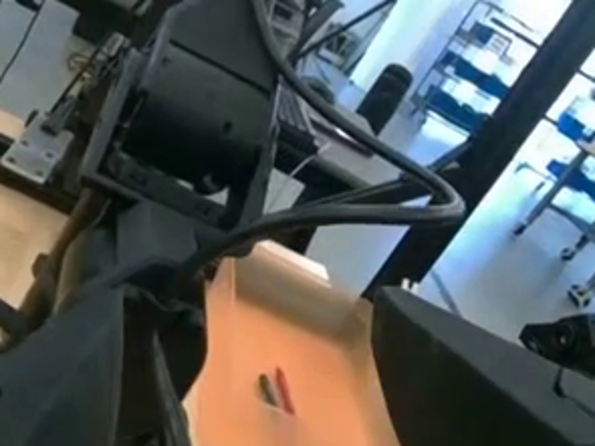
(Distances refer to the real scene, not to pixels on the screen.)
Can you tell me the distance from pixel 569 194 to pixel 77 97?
509.6 cm

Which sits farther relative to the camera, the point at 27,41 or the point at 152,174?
the point at 27,41

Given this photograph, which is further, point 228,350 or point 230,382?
point 228,350

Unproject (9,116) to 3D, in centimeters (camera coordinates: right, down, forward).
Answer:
(-35.7, -13.2, 76.2)

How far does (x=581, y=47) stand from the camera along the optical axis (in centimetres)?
64.8

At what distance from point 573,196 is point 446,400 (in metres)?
5.515

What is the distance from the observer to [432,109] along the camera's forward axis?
17.089 feet

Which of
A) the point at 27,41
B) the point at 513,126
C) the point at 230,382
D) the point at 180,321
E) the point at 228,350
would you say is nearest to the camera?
the point at 180,321

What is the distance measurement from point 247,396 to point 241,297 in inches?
9.73

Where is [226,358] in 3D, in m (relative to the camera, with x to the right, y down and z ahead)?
(-0.060, 0.111, 0.537)

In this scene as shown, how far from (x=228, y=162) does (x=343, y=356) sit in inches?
19.28

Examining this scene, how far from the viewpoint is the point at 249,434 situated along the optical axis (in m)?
0.489

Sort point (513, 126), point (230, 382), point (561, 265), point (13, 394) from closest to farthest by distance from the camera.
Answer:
point (13, 394), point (230, 382), point (513, 126), point (561, 265)

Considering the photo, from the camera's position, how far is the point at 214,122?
0.285 meters

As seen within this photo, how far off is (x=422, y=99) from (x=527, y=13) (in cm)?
92.4

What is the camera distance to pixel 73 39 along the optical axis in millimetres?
3821

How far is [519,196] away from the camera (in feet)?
17.804

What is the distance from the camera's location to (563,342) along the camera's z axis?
0.797 meters

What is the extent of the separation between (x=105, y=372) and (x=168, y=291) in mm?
150

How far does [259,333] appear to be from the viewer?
26.89 inches

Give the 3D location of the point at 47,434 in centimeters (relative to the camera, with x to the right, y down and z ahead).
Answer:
(-2.5, 2.2, 6.3)

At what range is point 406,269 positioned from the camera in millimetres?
764

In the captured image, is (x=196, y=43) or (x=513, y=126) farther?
(x=513, y=126)
